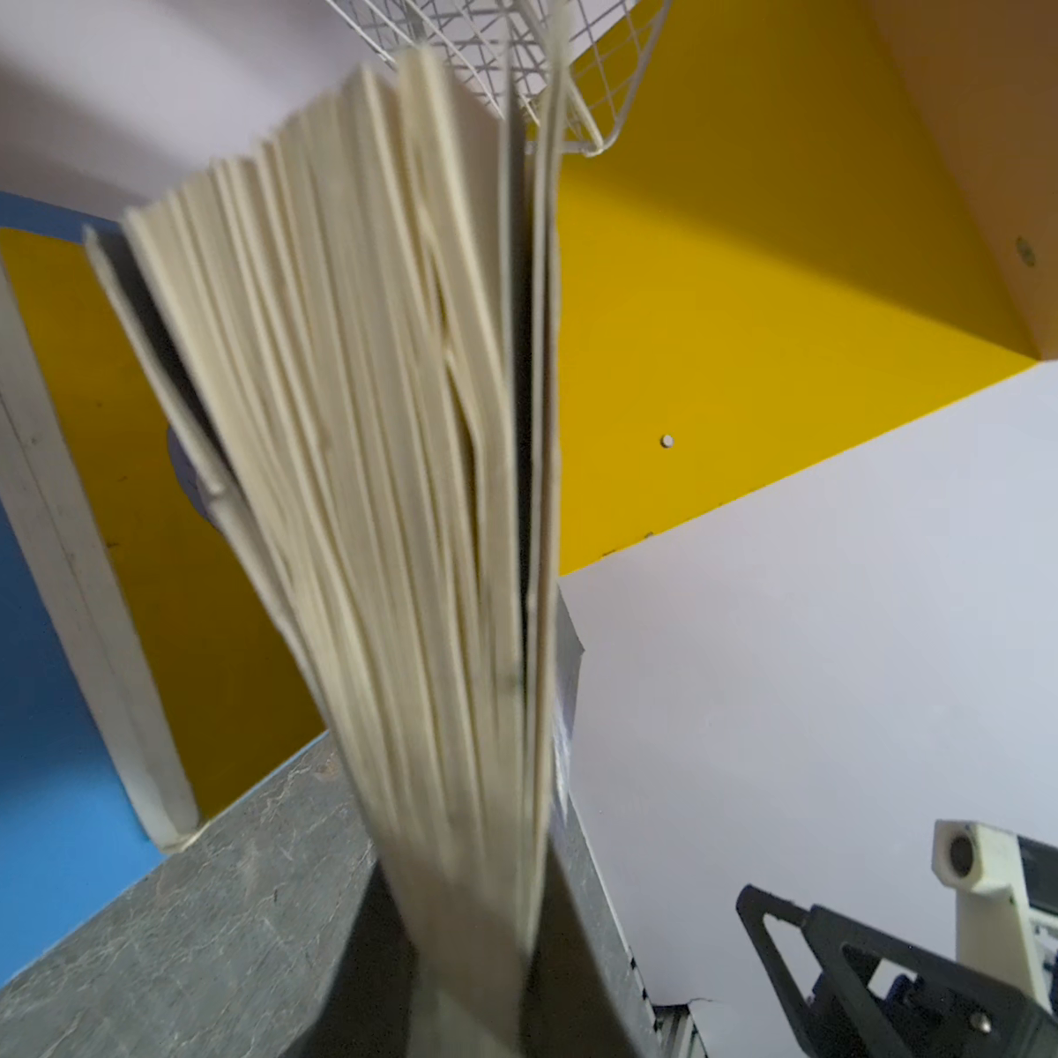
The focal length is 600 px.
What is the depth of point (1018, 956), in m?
0.272
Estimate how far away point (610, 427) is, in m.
0.282
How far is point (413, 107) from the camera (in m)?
0.050
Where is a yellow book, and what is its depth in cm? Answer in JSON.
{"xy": [197, 699], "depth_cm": 14.8}
